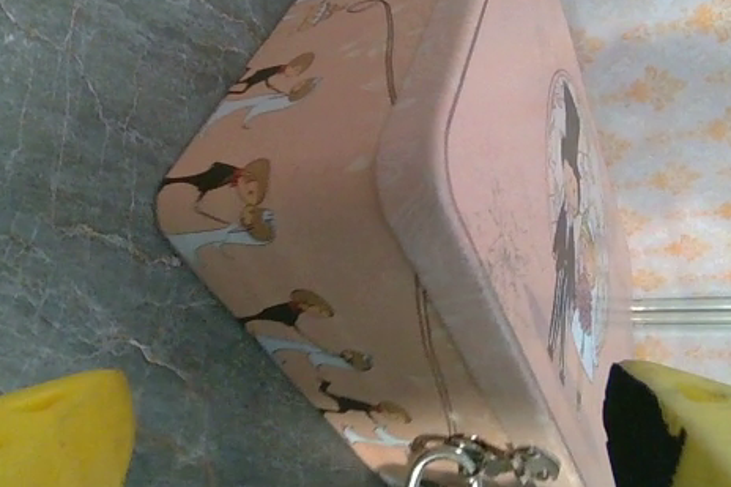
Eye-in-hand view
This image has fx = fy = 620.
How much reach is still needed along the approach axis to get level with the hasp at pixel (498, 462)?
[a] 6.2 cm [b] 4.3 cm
[a]
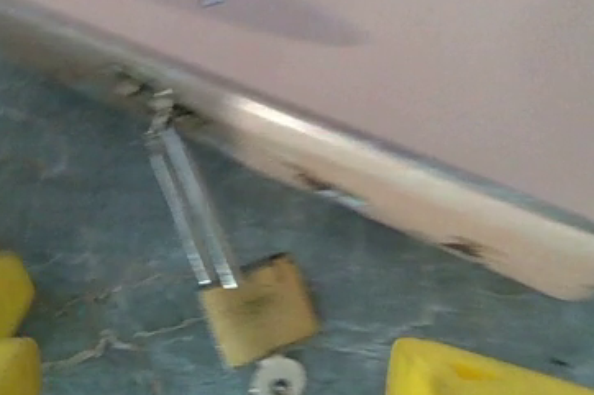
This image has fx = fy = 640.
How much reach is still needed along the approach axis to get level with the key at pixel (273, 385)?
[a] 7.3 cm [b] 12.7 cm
[a]
